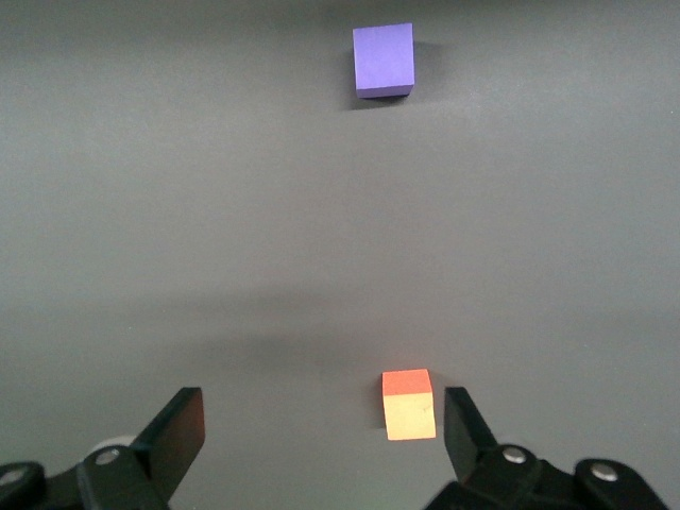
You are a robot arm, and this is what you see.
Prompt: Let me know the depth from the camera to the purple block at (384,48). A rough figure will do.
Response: approximately 17 inches

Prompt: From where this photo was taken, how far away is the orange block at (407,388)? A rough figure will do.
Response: approximately 20 inches

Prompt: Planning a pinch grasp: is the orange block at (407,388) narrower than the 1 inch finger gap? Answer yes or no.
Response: no

